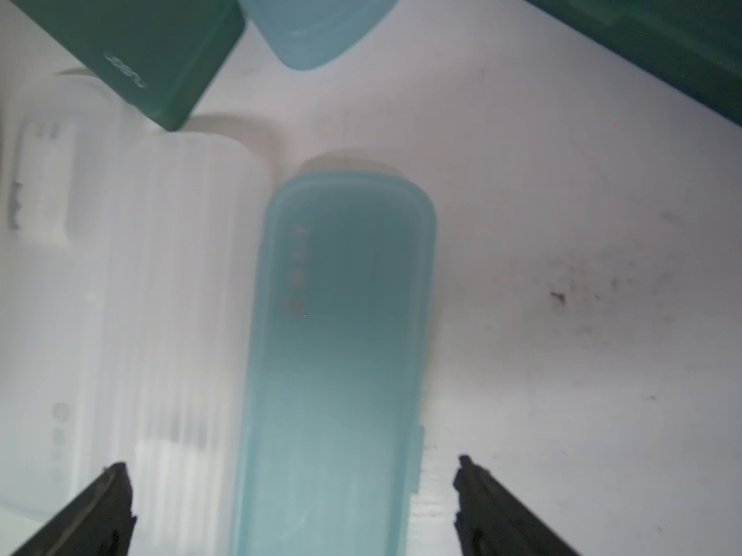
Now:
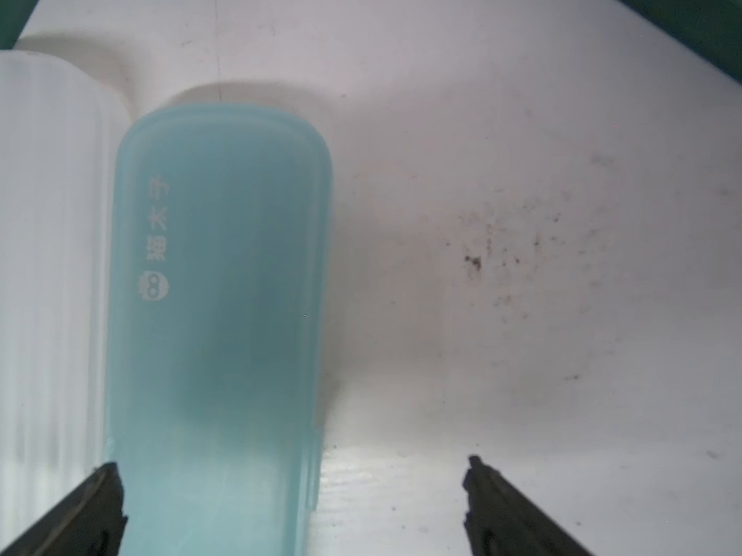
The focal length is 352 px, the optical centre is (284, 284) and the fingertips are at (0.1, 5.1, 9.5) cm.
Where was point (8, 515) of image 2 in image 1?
[162, 485]
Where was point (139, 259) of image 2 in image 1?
[280, 287]
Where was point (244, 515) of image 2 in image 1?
[357, 497]
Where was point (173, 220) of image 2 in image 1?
[308, 257]
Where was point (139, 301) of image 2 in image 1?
[277, 319]
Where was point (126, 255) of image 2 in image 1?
[269, 283]
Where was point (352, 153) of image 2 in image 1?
[454, 207]
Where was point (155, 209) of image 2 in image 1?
[296, 248]
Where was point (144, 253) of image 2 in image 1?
[284, 282]
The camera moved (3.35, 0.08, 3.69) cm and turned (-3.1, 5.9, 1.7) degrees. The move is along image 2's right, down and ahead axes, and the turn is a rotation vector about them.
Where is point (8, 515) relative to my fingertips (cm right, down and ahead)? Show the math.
In image 1: (162, 485)
Lens distortion: small
Corrected for the turn = (162, 485) rotated by (3.1, -5.9, -1.7) degrees = (130, 472)
Shift in x = 130 - 8 = 122 px
Pixels from centre = 130 - 284 = -154 px
Depth = (focal length · move right - pixels from centre · move ahead) / shift = (352 · 3.35 - (-154) · 3.69) / 122 = (1179.2 - (-568.26)) / 122 = 1747.46 / 122 = 14.3 cm
Right of the camera ≈ -11.3 cm
Down from the camera ≈ 8.8 cm
From the fingertips = (right, down, depth) - fingertips = (-11.3, 8.8, 14.3) - (0.1, 5.1, 9.5) = (-11.4, 3.7, 4.8) cm
Between the fingers? no
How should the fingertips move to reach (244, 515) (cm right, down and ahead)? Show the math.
In image 1: (357, 497)
Lens distortion: small
Corrected for the turn = (357, 497) rotated by (3.1, -5.9, -1.7) degrees = (324, 467)
Shift in x = 324 - 244 = 80 px
Pixels from centre = 324 - 284 = 40 px
Depth = (focal length · move right - pixels from centre · move ahead) / shift = (352 · 3.35 - 40 · 3.69) / 80 = (1179.2 - 147.6) / 80 = 1031.6 / 80 = 12.9 cm
Right of the camera ≈ -1.5 cm
Down from the camera ≈ 7.9 cm
From the fingertips = (right, down, depth) - fingertips = (-1.5, 7.9, 12.9) - (0.1, 5.1, 9.5) = (-1.6, 2.8, 3.4) cm
Between the fingers? no
